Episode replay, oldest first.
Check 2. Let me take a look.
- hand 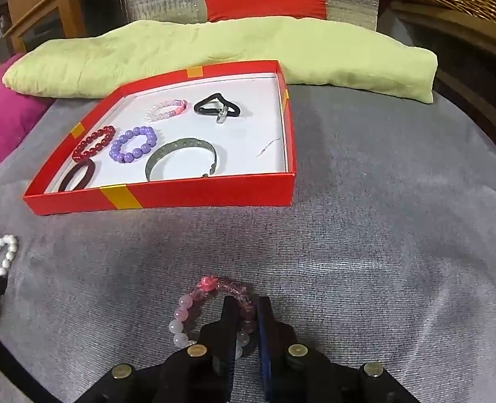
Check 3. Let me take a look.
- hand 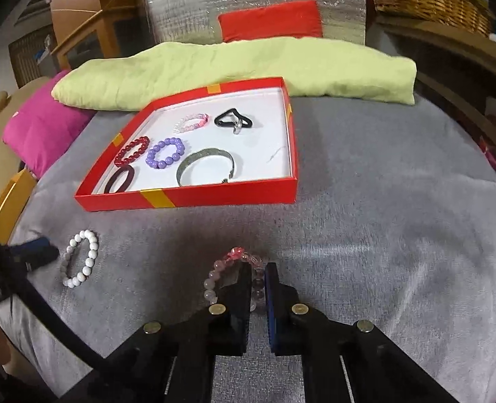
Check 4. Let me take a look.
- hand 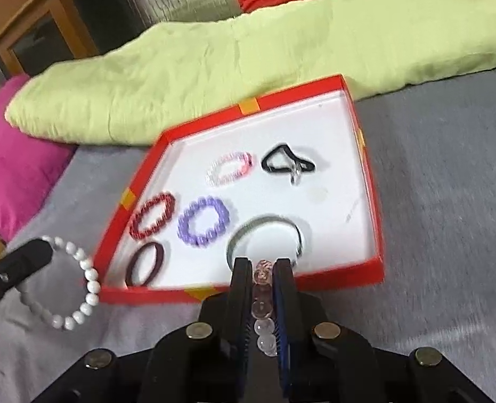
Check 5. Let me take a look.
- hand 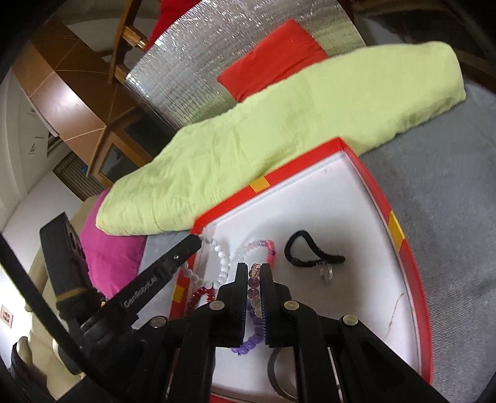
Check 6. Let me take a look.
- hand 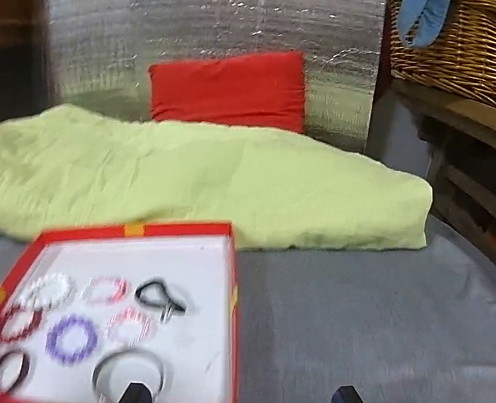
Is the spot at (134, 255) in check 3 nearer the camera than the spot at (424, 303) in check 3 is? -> nope
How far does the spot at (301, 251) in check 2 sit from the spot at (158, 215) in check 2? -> 105 mm
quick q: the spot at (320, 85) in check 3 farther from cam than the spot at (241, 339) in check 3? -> yep
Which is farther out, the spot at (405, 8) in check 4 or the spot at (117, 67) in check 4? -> the spot at (117, 67) in check 4
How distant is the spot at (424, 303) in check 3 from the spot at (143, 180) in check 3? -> 301 mm
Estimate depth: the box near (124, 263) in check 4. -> 318 mm
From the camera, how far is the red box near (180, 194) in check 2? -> 164 mm
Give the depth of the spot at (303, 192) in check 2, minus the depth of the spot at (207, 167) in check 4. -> -205 mm
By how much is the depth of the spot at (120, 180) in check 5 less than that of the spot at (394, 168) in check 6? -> 602 mm
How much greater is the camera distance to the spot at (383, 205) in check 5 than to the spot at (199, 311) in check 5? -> 52 mm
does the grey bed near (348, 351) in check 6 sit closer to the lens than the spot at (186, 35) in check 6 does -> yep
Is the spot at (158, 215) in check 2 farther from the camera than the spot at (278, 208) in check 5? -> nope
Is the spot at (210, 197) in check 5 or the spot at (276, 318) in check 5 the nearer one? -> the spot at (276, 318) in check 5
